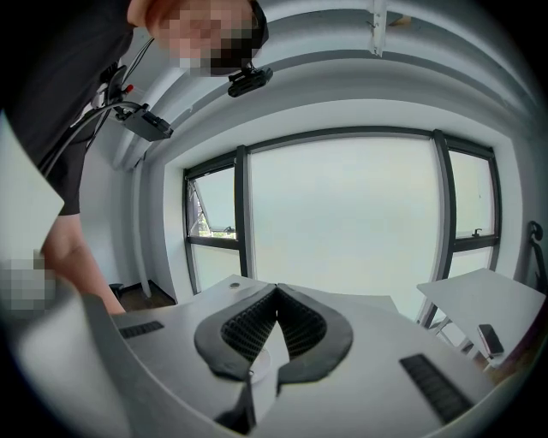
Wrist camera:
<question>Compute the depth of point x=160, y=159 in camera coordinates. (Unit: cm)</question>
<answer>117.1</answer>
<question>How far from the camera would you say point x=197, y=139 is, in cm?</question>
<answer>88.8</answer>
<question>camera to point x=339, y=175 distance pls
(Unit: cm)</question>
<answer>83.8</answer>
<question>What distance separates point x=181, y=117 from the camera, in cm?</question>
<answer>77.5</answer>
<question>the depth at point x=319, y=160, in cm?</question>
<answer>87.8</answer>
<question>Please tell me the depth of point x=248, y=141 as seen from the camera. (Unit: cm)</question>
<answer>95.5</answer>
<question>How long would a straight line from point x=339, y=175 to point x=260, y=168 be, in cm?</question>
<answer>62.7</answer>
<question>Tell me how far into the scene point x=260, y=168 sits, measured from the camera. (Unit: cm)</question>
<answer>105.0</answer>
